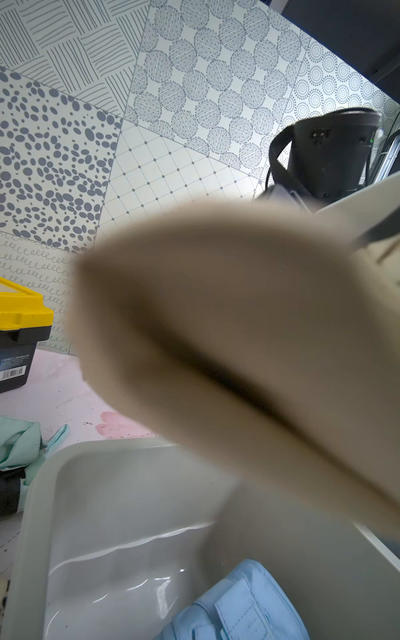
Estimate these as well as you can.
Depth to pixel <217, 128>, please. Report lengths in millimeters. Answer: 577 millimetres.
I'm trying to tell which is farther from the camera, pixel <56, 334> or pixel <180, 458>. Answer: Pixel <56, 334>.
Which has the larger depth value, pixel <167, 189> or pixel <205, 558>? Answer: Pixel <167, 189>.
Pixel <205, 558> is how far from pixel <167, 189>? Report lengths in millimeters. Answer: 715 millimetres.
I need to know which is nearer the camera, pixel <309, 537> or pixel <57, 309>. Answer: Pixel <309, 537>.
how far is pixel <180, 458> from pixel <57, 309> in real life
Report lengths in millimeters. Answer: 586 millimetres.
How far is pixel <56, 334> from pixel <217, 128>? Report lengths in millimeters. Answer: 695 millimetres.
